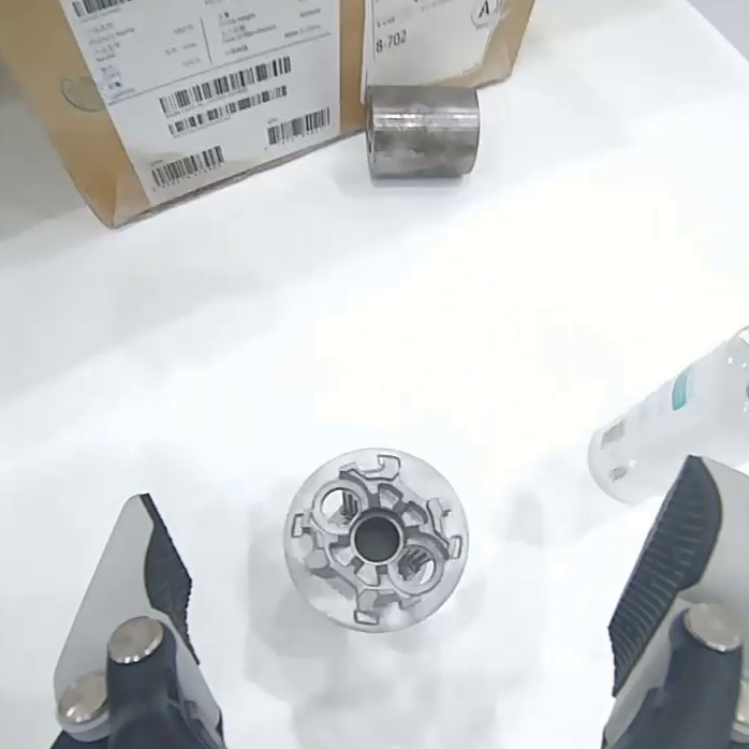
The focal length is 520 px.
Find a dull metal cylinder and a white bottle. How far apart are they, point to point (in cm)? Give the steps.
Dull metal cylinder: at (422, 135), depth ≈ 23.5 cm
White bottle: at (729, 401), depth ≈ 15.4 cm
Difference across the image ≈ 16.3 cm
Depth difference = 23.5 - 15.4 = 8.1 cm
Total distance = sqrt(difference across the image^2 + depth difference^2) = sqrt(16.3^2 + 8.1^2) = 18.2 cm
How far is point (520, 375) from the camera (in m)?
0.242
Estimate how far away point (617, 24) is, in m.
0.312
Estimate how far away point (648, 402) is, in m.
0.197
